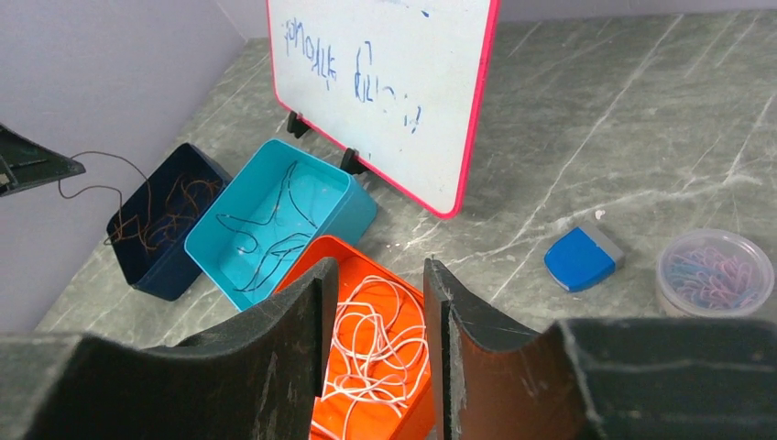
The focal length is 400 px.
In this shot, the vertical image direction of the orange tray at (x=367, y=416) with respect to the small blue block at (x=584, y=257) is down.
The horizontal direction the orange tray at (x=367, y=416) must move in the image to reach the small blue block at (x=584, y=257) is right.
